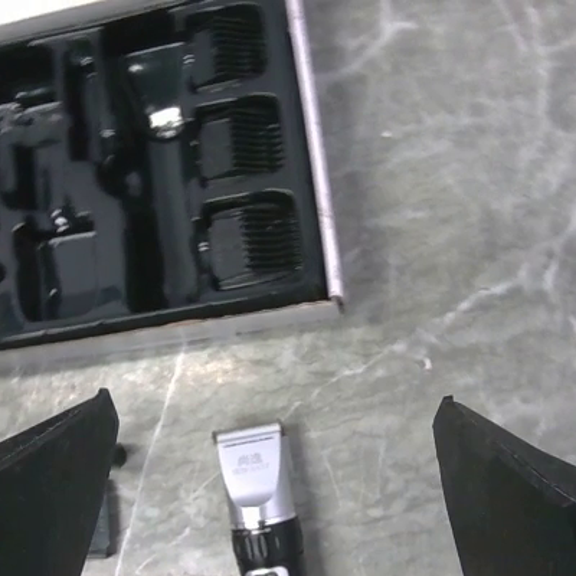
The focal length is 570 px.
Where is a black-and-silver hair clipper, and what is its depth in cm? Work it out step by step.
Position in the image: (255, 452)
Endpoints: (239, 566), (303, 556)
Span in the image = √((303 - 239)² + (566 - 556)²) = 65 px
Physical span ≈ 3.6 cm
Depth = focal length × physical span / span in the image = 570 × 3.6 / 65 = 31.6 cm
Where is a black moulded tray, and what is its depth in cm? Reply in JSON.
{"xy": [111, 172], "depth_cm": 34.2}
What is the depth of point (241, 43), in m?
0.34
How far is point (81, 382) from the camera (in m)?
0.38
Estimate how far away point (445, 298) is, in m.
0.35
